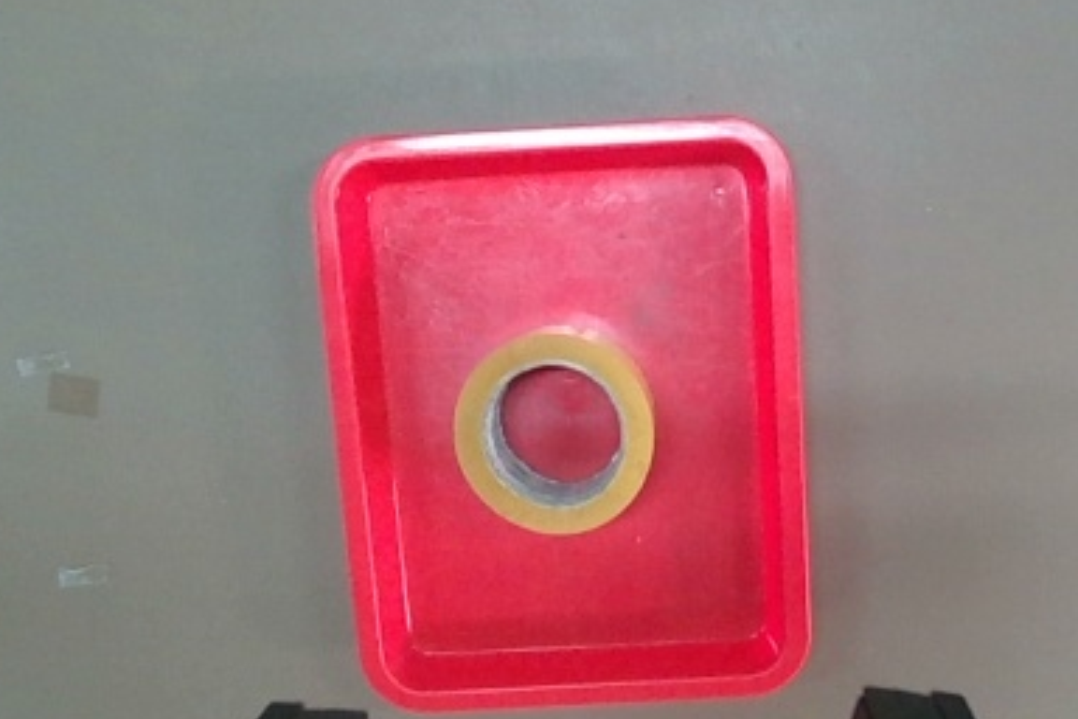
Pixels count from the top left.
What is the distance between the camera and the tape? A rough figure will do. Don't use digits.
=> six hundred forty-three millimetres
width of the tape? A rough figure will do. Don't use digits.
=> one hundred eleven millimetres
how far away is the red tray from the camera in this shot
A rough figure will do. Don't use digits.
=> six hundred fifty-six millimetres
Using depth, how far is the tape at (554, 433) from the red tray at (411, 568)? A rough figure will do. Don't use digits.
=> one hundred twenty-one millimetres
